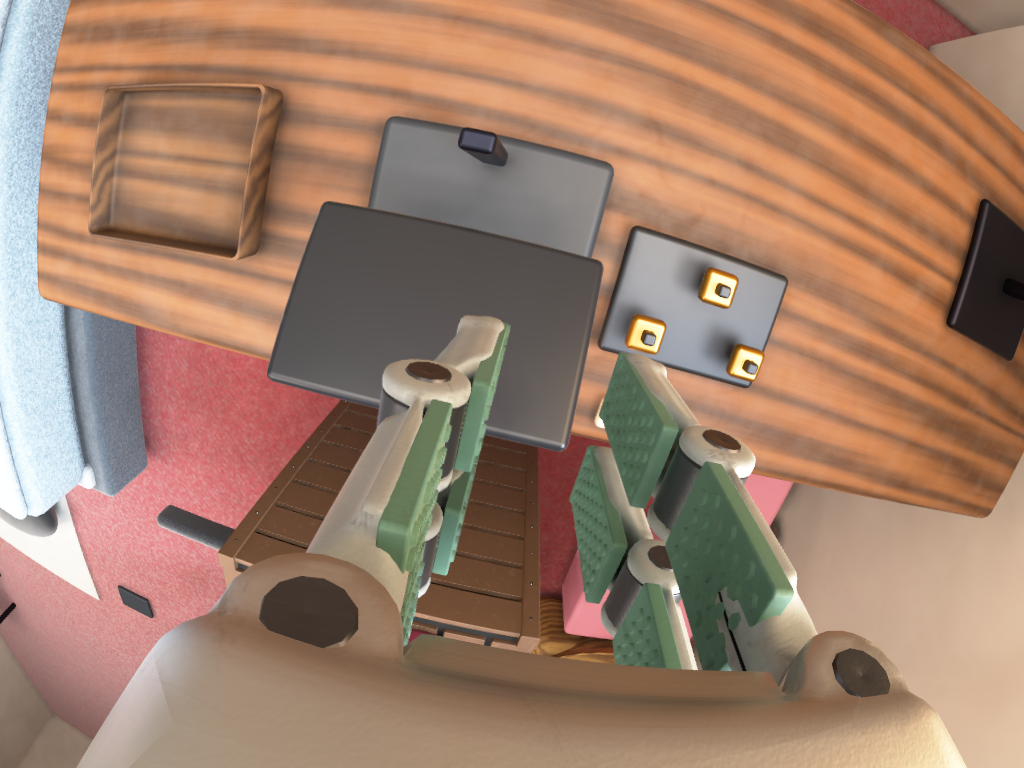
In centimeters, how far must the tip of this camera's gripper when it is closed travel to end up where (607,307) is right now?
38.4

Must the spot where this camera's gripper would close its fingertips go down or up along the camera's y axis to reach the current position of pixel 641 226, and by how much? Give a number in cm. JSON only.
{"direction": "up", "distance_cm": 16.6}

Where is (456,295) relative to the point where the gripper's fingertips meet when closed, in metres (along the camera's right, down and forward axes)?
(-0.043, -0.072, 0.183)

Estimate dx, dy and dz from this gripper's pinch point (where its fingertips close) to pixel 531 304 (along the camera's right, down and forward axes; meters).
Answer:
(0.004, -0.067, 0.186)

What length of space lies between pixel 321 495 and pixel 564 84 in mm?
753

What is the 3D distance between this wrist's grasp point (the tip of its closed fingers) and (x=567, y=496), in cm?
149.7

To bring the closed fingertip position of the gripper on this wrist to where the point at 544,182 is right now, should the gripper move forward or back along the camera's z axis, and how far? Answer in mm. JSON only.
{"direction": "forward", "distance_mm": 298}

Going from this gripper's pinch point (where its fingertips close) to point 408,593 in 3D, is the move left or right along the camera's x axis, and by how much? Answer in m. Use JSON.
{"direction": "left", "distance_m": 0.022}

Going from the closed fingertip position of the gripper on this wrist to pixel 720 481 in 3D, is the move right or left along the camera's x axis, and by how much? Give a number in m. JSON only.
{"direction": "right", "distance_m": 0.026}

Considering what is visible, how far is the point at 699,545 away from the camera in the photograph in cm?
7.7

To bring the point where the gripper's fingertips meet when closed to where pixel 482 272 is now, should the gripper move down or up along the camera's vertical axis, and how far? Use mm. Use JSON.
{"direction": "up", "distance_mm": 87}

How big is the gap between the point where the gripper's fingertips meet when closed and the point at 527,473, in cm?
97.3

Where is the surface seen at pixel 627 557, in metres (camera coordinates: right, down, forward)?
(0.026, 0.038, 0.104)

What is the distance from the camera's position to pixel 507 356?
30.8 cm

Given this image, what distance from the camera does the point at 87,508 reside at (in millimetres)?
1768

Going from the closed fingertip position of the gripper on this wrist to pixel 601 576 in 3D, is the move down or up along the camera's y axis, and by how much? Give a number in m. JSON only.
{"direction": "down", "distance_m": 0.028}

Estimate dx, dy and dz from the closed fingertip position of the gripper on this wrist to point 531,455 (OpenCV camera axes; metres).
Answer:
(0.037, 0.150, 1.034)

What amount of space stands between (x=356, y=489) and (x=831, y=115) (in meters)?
0.572

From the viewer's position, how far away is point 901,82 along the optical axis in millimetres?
371

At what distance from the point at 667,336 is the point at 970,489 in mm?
634
